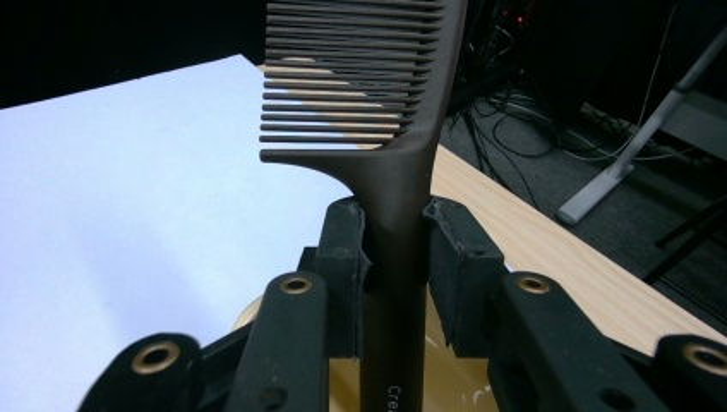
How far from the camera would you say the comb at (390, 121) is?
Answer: ~3.8 inches
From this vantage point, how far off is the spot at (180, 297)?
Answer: ~9.1 inches
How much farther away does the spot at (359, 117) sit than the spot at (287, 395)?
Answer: ~1.9 inches
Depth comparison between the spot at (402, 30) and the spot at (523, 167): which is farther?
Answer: The spot at (523, 167)
